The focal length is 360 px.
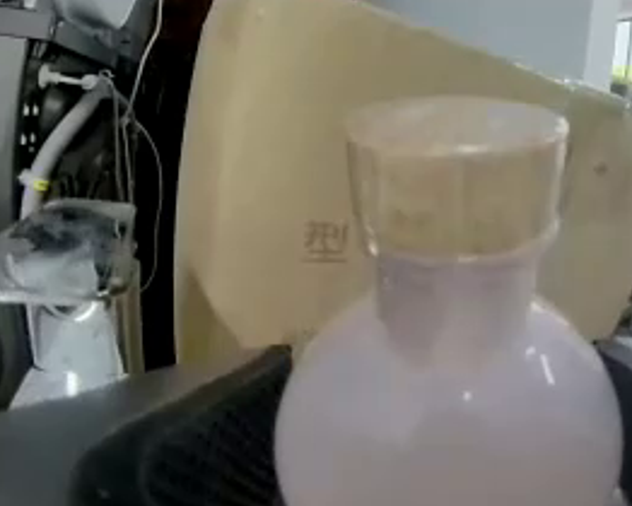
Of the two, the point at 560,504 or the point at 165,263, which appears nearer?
the point at 560,504

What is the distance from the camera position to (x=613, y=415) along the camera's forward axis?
0.247 ft

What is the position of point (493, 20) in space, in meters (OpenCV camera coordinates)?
(0.389, -0.549, 0.670)

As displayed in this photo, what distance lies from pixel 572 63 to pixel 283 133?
2.016 ft

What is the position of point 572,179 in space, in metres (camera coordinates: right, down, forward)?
(0.198, -0.053, 0.232)

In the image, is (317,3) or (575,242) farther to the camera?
(575,242)

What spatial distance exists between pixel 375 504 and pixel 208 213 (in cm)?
16.0

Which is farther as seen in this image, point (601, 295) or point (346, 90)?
point (601, 295)

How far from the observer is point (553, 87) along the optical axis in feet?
0.64

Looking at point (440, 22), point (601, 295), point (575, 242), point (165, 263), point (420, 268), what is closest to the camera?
point (420, 268)

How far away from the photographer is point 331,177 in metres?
0.20

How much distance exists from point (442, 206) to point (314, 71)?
0.464 feet

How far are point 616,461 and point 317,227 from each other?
17.1 cm

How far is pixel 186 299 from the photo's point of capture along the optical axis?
0.829ft

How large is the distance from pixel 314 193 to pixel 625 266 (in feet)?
1.25

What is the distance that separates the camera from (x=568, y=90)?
196mm

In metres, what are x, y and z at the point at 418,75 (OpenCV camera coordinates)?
(0.052, -0.097, 0.178)

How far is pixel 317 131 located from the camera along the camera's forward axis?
0.18m

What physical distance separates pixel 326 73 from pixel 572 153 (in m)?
0.20

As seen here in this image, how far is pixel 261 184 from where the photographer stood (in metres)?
0.19

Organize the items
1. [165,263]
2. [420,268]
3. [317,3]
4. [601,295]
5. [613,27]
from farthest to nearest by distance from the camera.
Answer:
1. [165,263]
2. [613,27]
3. [601,295]
4. [317,3]
5. [420,268]

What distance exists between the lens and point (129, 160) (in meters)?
0.75

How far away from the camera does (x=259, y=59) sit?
0.542 feet
